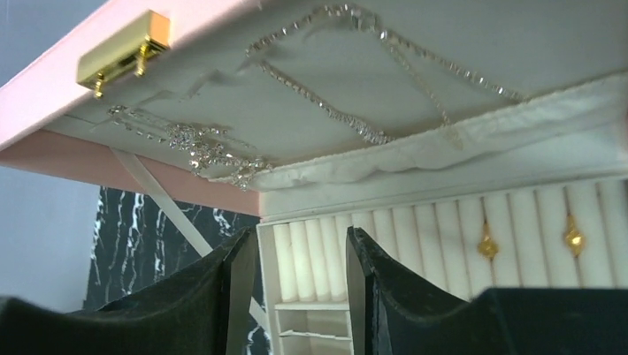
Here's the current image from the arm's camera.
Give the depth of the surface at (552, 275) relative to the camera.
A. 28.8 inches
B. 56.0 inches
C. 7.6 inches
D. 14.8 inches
C
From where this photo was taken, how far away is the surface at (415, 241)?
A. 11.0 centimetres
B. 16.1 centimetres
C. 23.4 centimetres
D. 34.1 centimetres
C
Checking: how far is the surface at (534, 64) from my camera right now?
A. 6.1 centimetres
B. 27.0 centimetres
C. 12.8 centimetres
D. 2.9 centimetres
C
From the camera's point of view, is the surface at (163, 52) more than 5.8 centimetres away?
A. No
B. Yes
B
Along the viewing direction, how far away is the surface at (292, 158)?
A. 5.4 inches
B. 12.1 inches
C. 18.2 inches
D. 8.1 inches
D
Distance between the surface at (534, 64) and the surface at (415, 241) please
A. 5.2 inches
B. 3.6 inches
A
